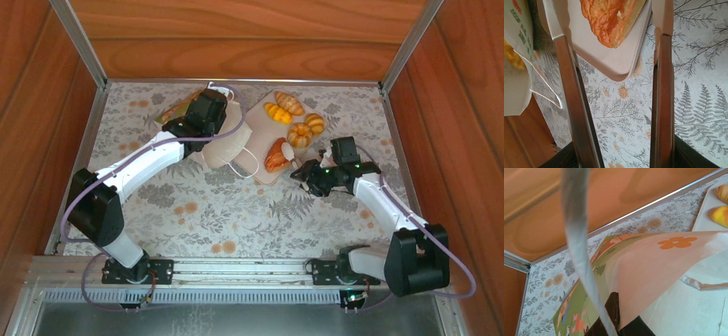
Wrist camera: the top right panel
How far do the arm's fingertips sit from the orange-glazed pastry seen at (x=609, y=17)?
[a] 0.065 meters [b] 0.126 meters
b
